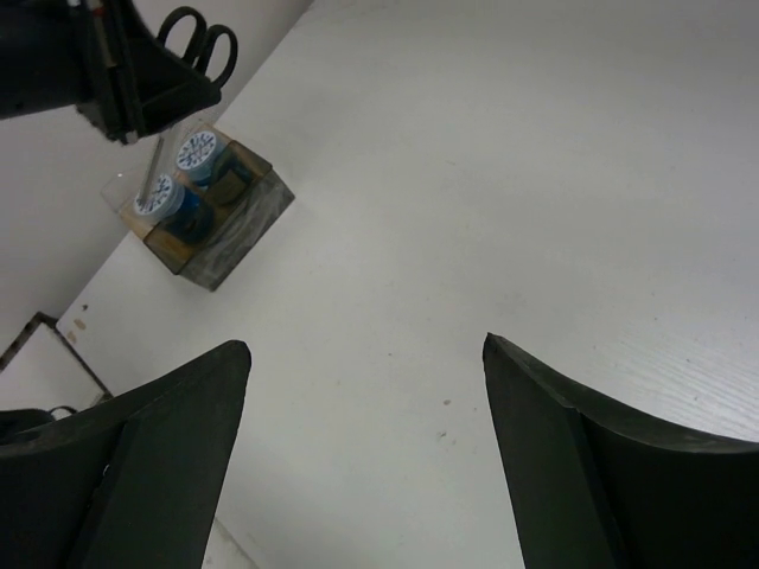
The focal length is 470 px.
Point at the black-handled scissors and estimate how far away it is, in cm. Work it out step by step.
Location: (198, 52)
Edges: (186, 62), (215, 25)
Apparent size = sqrt((215 - 186)^2 + (62 - 25)^2) = 47 px
Actual size: about 3.5 cm
Distance from the camera = focal length * actual size / apparent size = 470 * 3.5 / 47 = 35.0 cm
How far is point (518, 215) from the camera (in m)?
0.44
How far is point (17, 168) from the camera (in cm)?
57.5
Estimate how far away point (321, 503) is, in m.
0.40
